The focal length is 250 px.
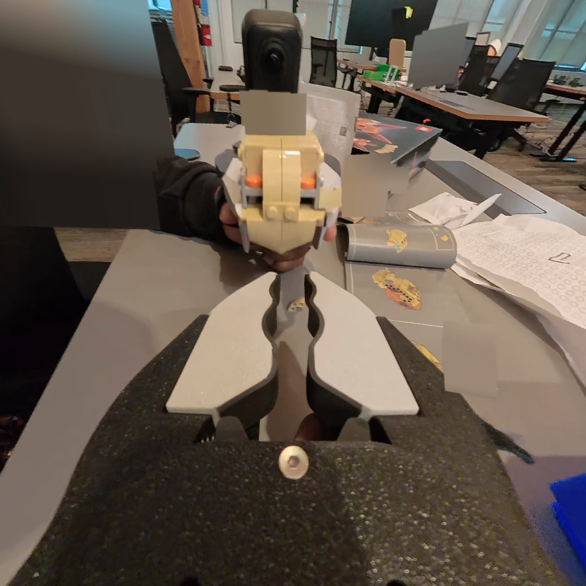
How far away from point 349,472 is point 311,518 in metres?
0.01

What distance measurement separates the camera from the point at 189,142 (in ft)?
1.90

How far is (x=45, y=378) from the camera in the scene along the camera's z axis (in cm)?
20.4

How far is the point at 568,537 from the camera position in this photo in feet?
0.47

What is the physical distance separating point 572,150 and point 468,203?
225.36 inches

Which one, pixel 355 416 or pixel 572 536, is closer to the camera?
pixel 355 416

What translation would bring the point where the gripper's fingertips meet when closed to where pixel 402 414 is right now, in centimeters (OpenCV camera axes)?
(2.8, 4.1, -8.1)

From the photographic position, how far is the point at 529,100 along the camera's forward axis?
240.3 centimetres

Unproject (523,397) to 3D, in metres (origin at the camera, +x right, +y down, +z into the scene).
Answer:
(0.191, 0.087, 0.203)

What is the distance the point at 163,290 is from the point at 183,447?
0.24 meters

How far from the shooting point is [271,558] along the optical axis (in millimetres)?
38

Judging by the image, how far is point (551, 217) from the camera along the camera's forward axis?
1.423 ft

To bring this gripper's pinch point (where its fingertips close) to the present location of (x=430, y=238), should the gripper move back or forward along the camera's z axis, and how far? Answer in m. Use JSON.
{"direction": "forward", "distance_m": 0.146}

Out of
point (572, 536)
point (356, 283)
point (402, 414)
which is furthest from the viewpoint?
point (356, 283)

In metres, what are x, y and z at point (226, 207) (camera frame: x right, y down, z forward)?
(-0.050, -0.064, 0.184)

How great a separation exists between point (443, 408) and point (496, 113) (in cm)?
277.2

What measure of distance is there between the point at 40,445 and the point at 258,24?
318mm

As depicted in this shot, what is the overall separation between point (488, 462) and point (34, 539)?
220 mm

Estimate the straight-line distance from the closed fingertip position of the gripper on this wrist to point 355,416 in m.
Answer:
0.09

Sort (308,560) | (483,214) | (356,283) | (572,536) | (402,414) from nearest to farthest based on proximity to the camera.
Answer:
(308,560) → (402,414) → (572,536) → (356,283) → (483,214)

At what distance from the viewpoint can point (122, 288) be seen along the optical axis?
258mm

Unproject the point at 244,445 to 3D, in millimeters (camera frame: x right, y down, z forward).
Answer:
(-10, 32, 52)

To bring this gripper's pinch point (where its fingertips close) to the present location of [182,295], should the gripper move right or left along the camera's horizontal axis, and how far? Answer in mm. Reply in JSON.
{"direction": "left", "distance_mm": 115}

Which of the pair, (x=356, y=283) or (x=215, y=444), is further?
(x=356, y=283)

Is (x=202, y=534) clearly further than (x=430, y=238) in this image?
No

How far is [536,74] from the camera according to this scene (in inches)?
90.30

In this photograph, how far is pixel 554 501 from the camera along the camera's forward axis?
15.7cm
